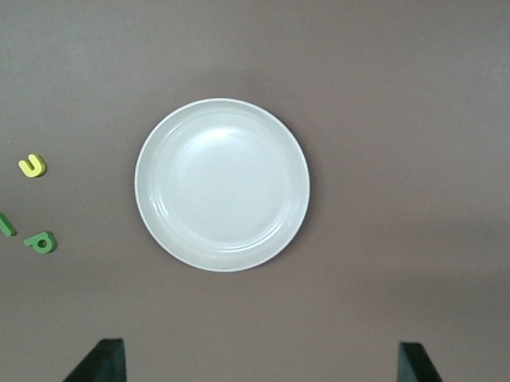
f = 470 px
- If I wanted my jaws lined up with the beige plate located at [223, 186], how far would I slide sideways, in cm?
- 7.1cm left.
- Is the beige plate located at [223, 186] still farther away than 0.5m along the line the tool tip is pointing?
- No.
